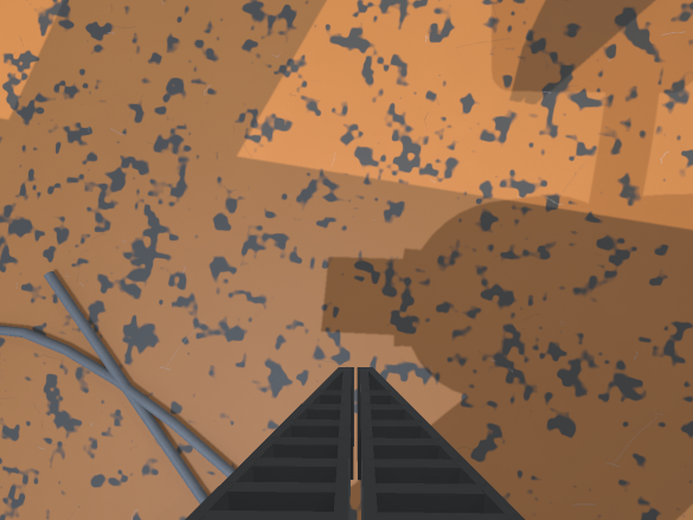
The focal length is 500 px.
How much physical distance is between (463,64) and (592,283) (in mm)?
92

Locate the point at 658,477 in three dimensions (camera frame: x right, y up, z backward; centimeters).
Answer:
(11.0, -7.7, -17.7)

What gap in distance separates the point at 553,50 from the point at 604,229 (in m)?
0.067

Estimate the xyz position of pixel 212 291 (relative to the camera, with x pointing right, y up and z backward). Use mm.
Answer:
(-52, -12, -195)

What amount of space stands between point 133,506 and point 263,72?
178mm

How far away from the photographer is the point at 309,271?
19.0 cm

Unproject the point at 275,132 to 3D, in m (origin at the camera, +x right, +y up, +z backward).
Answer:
(-0.027, 0.049, -0.192)

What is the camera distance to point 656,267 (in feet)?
0.579

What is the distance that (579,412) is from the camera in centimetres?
18.0

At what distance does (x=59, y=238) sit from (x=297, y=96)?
112 millimetres

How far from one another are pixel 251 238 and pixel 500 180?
9.6cm

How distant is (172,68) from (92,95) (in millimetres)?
35

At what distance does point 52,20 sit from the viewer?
0.661 feet

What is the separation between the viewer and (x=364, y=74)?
0.188m

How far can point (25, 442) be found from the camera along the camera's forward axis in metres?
0.204

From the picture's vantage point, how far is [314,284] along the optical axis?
0.624 feet

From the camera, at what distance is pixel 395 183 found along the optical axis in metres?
0.187

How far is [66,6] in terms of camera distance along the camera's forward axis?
0.201 meters
